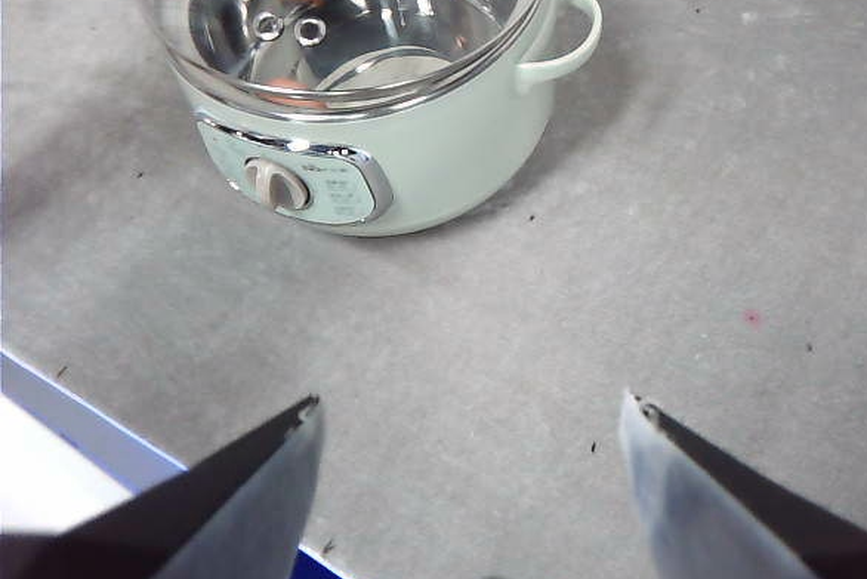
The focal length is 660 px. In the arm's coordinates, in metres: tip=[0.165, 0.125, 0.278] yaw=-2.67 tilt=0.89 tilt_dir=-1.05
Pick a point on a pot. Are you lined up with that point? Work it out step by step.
Pot: pixel (444, 153)
Spot straight below the gripper: (505, 572)
Error right in the picture ≈ -0.033 m
Error up in the picture ≈ 0.212 m
Picture right, in the arm's axes = (cos(yaw), sin(yaw)) = (cos(-2.67), sin(-2.67)) = (-0.891, -0.454)
Picture up, in the arm's axes = (-sin(yaw), cos(yaw)) = (0.454, -0.891)
Move = error right × picture right + error up × picture up = -0.033 × (-0.891, -0.454) + 0.212 × (0.454, -0.891) = (0.126, -0.174) m
Target = tip + move = (0.165, 0.125) + (0.126, -0.174) = (0.291, -0.049) m
Distance to move = √(0.126² + (-0.174)²) = 0.215 m
Lined up (within 0.02 m)? 0.215 ≥ 0.02, so no
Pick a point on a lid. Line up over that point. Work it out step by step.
Lid: pixel (444, 5)
Spot straight below the gripper: (505, 572)
Error right in the picture ≈ -0.041 m
Error up in the picture ≈ 0.368 m
Picture right, in the arm's axes = (cos(yaw), sin(yaw)) = (cos(-2.67), sin(-2.67)) = (-0.891, -0.454)
Picture up, in the arm's axes = (-sin(yaw), cos(yaw)) = (0.454, -0.891)
Move = error right × picture right + error up × picture up = -0.041 × (-0.891, -0.454) + 0.368 × (0.454, -0.891) = (0.204, -0.309) m
Target = tip + move = (0.165, 0.125) + (0.204, -0.309) = (0.369, -0.184) m
Distance to move = √(0.204² + (-0.309)²) = 0.370 m
Lined up already (within 0.02 m)? 0.370 ≥ 0.02, so no
